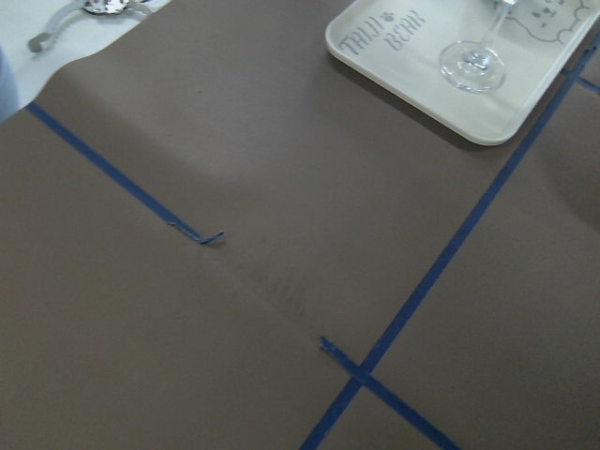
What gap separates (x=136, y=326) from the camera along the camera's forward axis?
343mm

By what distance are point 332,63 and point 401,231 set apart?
0.669ft

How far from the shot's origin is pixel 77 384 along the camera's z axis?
32.4 cm

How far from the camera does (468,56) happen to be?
18.46 inches

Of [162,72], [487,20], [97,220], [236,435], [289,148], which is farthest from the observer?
[487,20]

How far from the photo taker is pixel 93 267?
1.187 ft

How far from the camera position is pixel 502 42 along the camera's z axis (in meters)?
0.488

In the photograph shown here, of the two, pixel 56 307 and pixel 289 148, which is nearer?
pixel 56 307

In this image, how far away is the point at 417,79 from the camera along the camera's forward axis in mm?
460

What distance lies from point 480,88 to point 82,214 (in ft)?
1.342

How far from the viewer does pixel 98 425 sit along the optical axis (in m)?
0.313

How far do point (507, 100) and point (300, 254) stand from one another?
27.6 centimetres

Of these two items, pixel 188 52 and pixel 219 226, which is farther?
pixel 188 52

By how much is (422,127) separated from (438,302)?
17.8cm

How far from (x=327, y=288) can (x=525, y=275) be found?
171mm

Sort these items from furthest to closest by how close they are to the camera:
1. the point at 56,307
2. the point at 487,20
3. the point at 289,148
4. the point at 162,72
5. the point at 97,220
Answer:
the point at 487,20 → the point at 162,72 → the point at 289,148 → the point at 97,220 → the point at 56,307

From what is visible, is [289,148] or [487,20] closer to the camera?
[289,148]

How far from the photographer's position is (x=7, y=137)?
41.2cm

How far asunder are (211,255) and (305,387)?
132mm

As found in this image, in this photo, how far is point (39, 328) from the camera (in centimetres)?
33.9

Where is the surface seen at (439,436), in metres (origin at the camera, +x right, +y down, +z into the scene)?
(0.102, 0.153, 0.319)

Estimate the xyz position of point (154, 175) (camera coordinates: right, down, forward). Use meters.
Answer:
(-0.134, -0.048, 0.401)

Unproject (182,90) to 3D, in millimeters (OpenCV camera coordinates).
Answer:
(-120, -140, 444)
